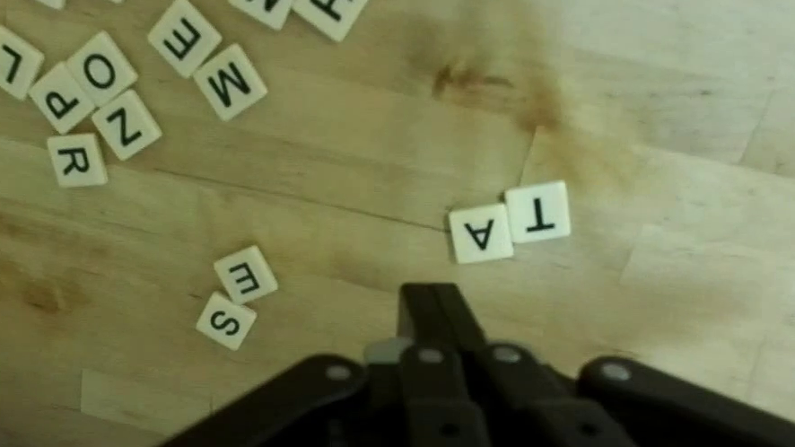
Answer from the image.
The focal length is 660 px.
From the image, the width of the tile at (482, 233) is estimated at 1.9 centimeters.
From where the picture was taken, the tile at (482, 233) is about 22.1 centimeters away.
